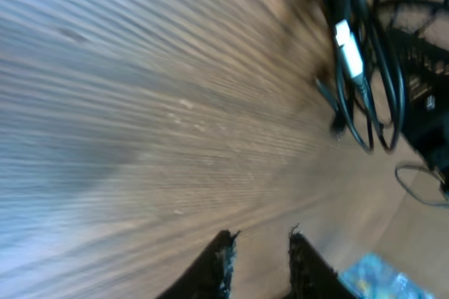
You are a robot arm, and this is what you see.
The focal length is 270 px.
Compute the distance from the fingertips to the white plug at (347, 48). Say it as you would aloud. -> sixteen centimetres
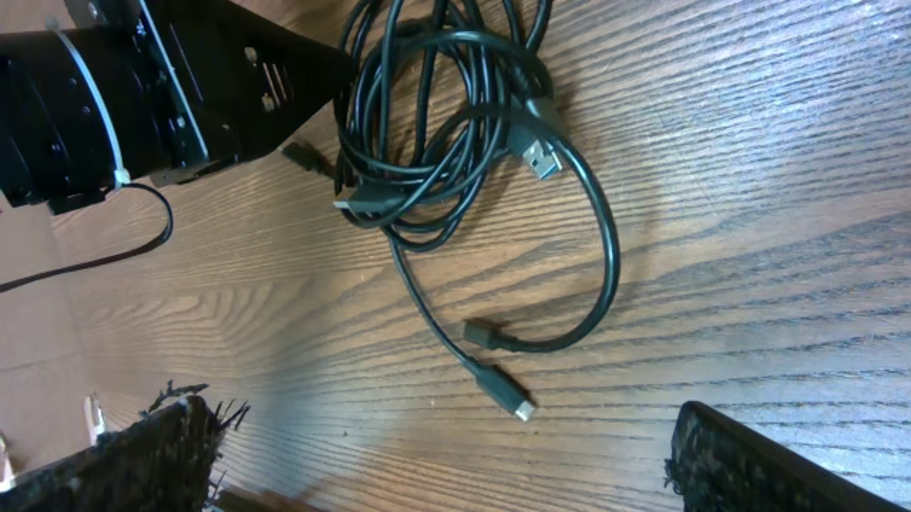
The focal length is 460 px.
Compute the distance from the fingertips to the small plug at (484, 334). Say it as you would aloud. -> thirteen centimetres
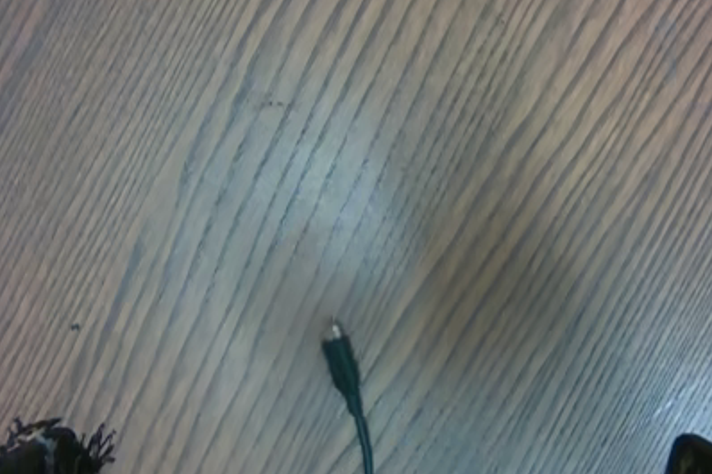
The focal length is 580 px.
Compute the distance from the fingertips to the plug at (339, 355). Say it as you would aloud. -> seventeen centimetres
